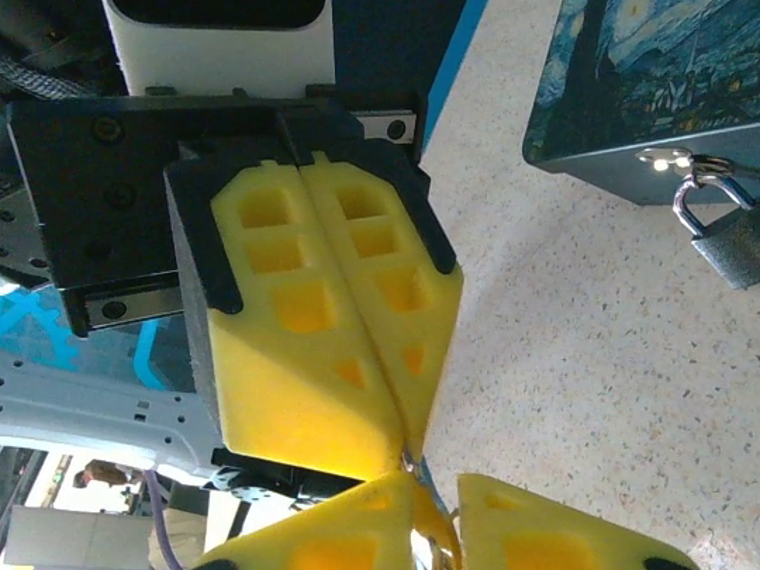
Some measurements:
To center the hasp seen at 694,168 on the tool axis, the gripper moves ninety-eight millimetres to the right and twenty-four millimetres up.
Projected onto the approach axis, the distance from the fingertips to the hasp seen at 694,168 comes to one hundred thirty-nine millimetres.
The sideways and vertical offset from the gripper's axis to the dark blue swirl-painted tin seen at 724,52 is ninety-three millimetres to the right and sixty-five millimetres up.
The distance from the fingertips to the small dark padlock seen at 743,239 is one hundred seventy-six millimetres.
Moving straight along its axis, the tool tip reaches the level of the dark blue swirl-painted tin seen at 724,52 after one hundred twenty-three millimetres.
